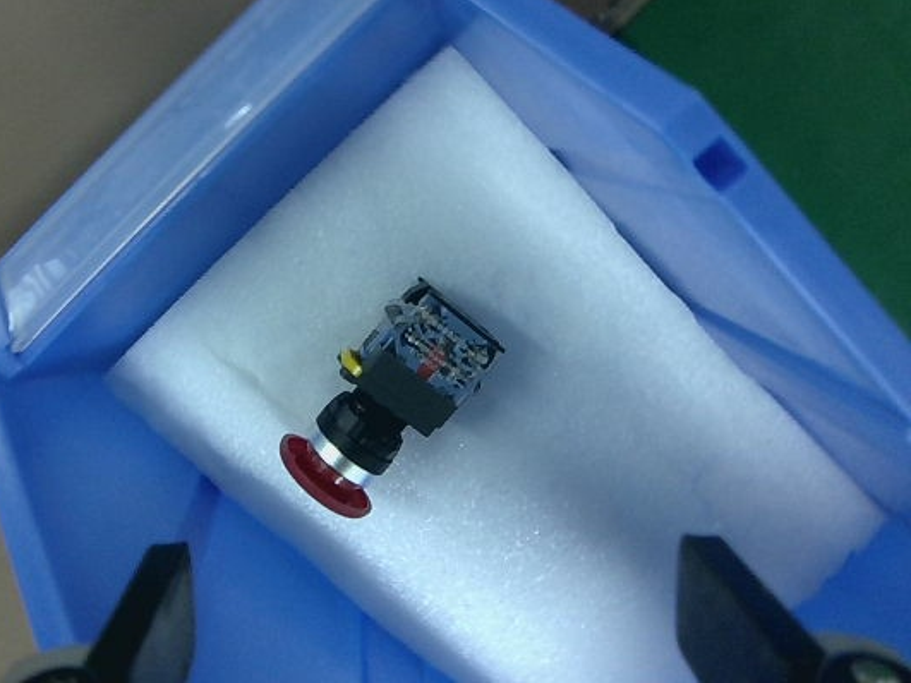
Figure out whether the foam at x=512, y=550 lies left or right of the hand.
Right, I think.
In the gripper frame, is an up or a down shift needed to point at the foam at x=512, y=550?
It's down.
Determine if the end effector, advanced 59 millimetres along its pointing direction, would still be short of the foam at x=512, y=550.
yep
